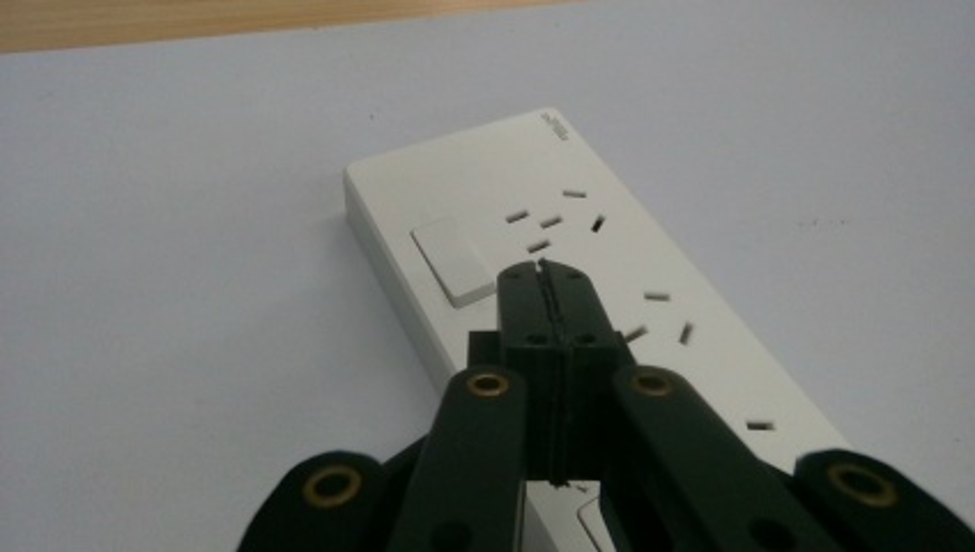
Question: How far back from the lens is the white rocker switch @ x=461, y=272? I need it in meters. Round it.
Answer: 0.14

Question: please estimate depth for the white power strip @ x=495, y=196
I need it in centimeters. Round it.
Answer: 16

